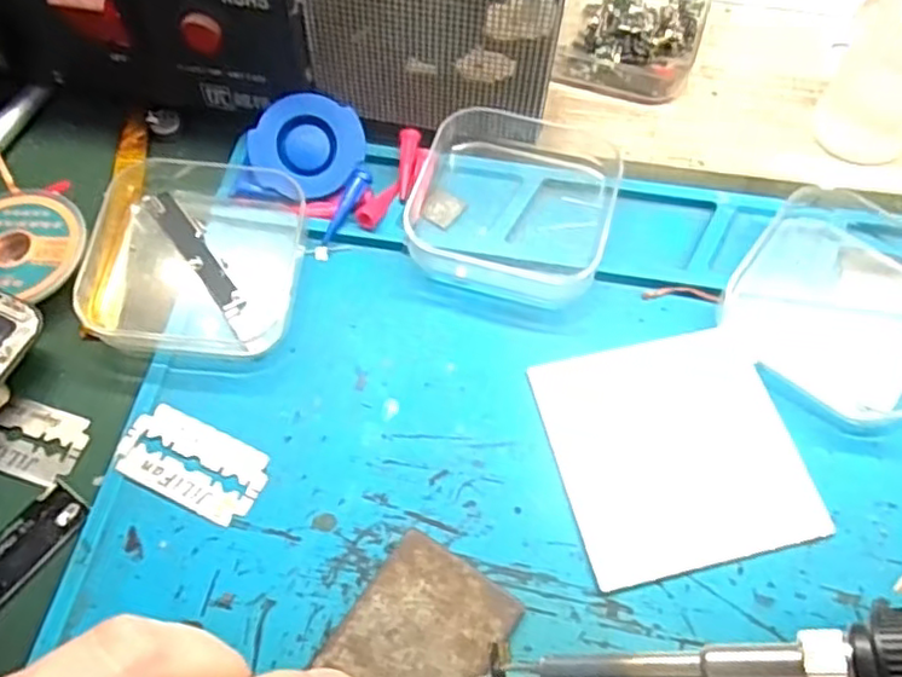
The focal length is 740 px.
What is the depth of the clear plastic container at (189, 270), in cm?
24.0
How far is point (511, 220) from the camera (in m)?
0.240
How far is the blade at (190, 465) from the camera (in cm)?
21.1
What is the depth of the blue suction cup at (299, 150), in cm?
25.0
